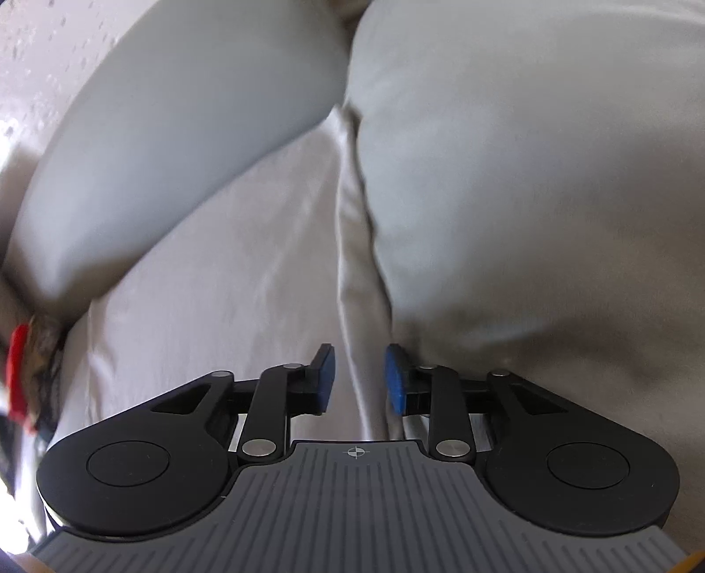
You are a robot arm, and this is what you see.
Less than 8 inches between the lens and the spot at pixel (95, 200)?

no

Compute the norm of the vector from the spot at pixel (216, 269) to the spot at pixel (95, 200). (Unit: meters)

0.337 meters

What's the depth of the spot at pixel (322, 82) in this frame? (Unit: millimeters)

296 millimeters

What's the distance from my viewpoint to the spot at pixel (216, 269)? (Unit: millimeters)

229 millimeters

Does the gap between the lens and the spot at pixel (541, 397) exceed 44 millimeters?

yes

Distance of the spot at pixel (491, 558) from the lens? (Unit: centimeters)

3.2 centimeters

